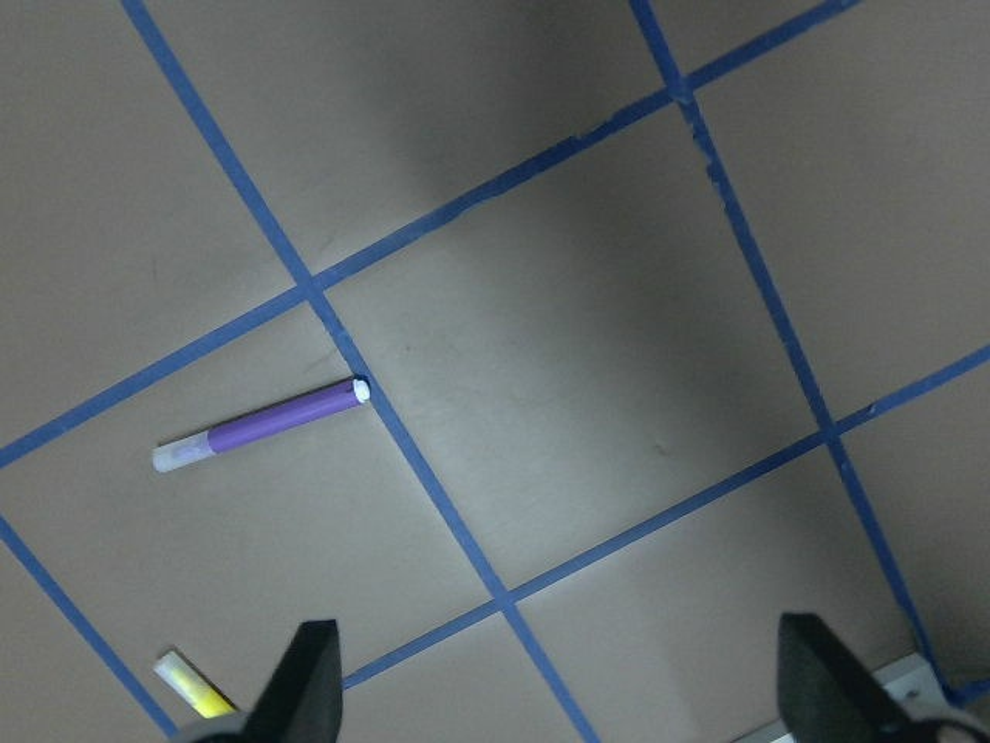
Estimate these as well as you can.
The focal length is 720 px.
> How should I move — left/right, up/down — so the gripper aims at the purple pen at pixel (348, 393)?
Relative to where the gripper currently aims, the purple pen lies 10.3 centimetres left and 1.6 centimetres up.
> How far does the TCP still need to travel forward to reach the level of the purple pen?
To be level with the purple pen, the gripper must still advance 26.3 centimetres.
